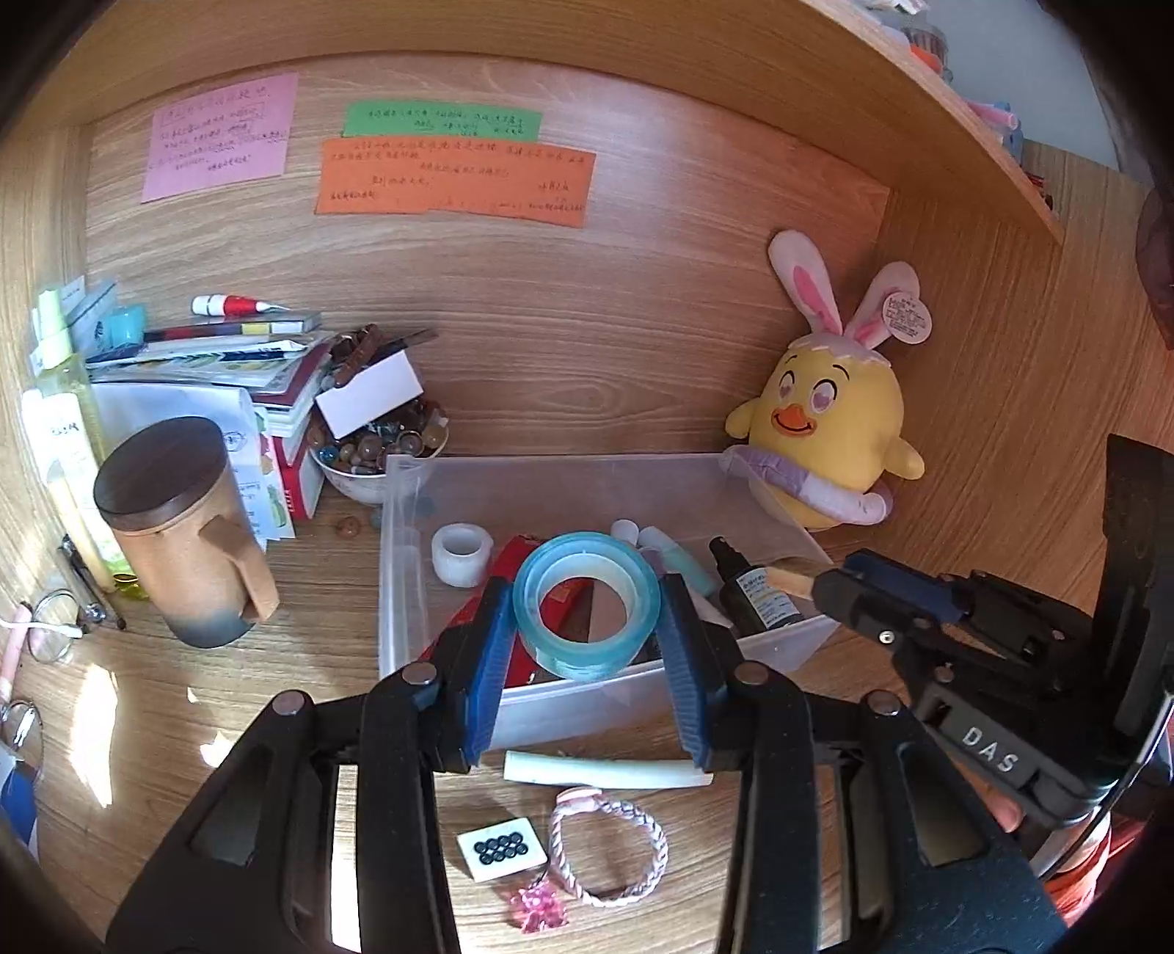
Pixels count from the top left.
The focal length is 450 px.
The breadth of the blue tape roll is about 39 mm.
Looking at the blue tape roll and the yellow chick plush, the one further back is the yellow chick plush.
